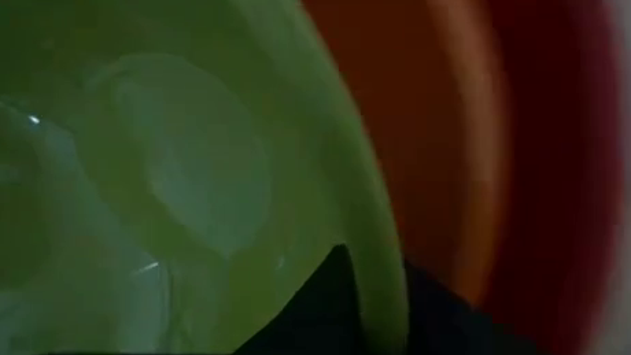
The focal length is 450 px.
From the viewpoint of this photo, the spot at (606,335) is 17 cm away.
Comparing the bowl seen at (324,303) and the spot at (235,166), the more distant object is the spot at (235,166).
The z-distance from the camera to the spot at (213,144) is 14 cm.
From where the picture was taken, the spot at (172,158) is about 14 cm away.
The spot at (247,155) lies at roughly 14 cm from the camera.
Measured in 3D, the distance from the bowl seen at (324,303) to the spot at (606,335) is 15 cm.
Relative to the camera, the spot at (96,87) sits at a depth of 14 cm.
